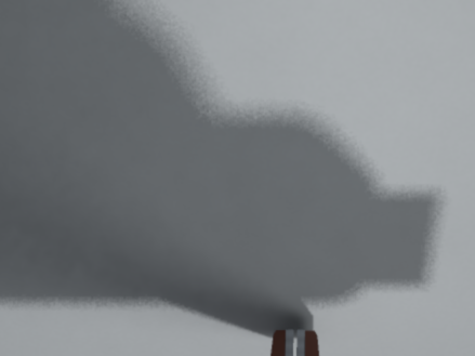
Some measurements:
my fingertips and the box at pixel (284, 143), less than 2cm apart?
no

